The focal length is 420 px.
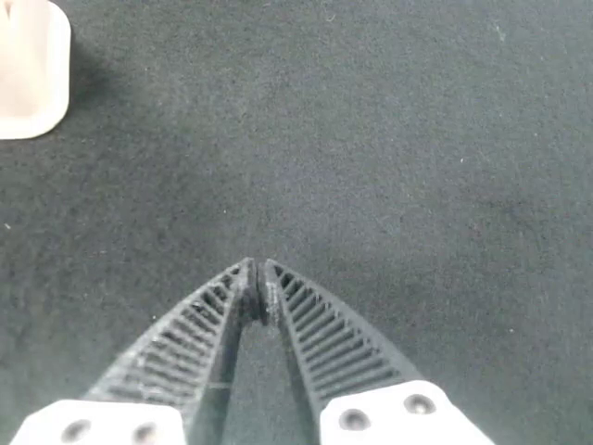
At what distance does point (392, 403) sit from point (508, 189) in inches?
6.07

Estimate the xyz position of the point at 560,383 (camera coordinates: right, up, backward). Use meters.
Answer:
(0.113, -0.070, -0.177)

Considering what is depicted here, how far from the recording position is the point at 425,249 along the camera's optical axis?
0.185 meters

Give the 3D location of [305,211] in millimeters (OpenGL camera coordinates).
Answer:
(6, 2, -182)

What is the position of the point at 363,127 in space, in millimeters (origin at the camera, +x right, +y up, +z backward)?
(34, 41, -198)

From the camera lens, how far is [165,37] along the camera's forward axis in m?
0.195

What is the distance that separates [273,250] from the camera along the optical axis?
0.574 ft

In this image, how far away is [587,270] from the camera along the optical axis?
0.194m

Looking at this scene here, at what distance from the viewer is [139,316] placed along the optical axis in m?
0.161

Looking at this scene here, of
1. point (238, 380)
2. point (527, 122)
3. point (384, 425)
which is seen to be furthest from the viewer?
point (527, 122)

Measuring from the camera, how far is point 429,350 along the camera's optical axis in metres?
0.173

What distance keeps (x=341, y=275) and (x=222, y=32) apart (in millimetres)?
126

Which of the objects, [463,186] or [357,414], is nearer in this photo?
[357,414]

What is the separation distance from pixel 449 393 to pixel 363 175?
9.7 cm

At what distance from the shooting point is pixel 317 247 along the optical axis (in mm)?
178

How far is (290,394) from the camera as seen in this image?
161 millimetres

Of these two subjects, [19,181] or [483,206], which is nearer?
[19,181]

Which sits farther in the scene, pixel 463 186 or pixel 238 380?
pixel 463 186

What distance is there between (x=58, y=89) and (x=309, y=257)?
0.125 metres

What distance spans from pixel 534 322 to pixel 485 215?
0.164ft

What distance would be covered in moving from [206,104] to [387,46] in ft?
0.316

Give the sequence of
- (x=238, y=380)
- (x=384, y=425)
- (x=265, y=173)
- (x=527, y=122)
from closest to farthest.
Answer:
(x=384, y=425) < (x=238, y=380) < (x=265, y=173) < (x=527, y=122)

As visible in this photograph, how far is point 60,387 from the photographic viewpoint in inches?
5.92
